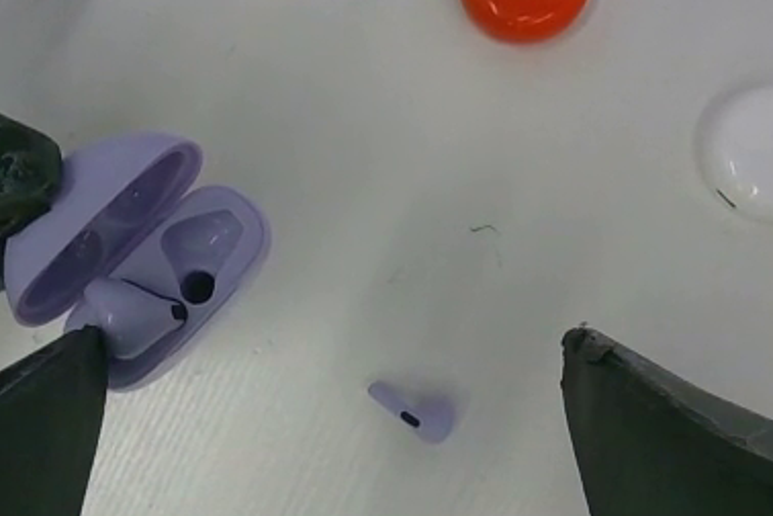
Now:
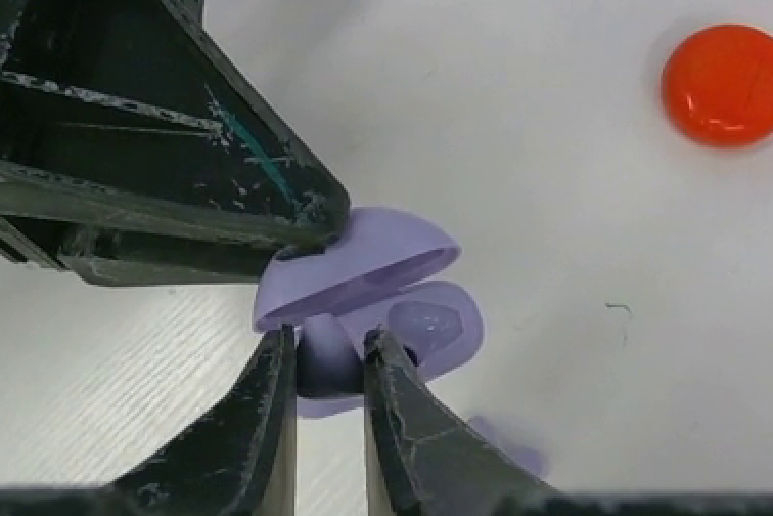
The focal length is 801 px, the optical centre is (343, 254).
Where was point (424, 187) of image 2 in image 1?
[257, 167]
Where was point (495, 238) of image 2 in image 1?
[343, 197]
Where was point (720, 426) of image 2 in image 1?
[612, 315]
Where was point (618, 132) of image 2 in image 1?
[433, 55]
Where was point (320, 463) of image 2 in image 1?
[235, 479]
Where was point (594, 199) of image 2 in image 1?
[428, 129]
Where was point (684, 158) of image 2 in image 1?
[503, 63]
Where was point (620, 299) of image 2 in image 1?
[482, 221]
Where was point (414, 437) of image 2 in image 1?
on the gripper
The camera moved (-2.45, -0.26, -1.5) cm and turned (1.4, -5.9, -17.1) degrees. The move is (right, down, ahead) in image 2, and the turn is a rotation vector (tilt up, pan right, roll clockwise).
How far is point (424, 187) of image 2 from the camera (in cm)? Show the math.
In image 1: (257, 167)
Lens distortion: small
Corrected for the turn = (257, 167) rotated by (-1.4, 5.9, 17.1) degrees = (365, 178)
Disparity in x = 365 − 424 = -59 px
Pixels from centre = 365 − 343 = 22 px
Depth = (focal length × move right − pixels from centre × move ahead) ÷ disparity = (801 × (-2.45) − 22 × (-1.5)) ÷ (-59) = (-1962.45 − (-33)) ÷ (-59) = -1929.45 ÷ (-59) = 32.7 cm
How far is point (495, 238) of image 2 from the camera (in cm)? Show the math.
In image 1: (343, 197)
Lens distortion: small
Corrected for the turn = (343, 197) rotated by (-1.4, 5.9, 17.1) degrees = (438, 231)
Disparity in x = 438 − 495 = -57 px
Pixels from centre = 438 − 343 = 95 px
Depth = (focal length × move right − pixels from centre × move ahead) ÷ disparity = (801 × (-2.45) − 95 × (-1.5)) ÷ (-57) = (-1962.45 − (-142.5)) ÷ (-57) = -1819.95 ÷ (-57) = 31.9 cm
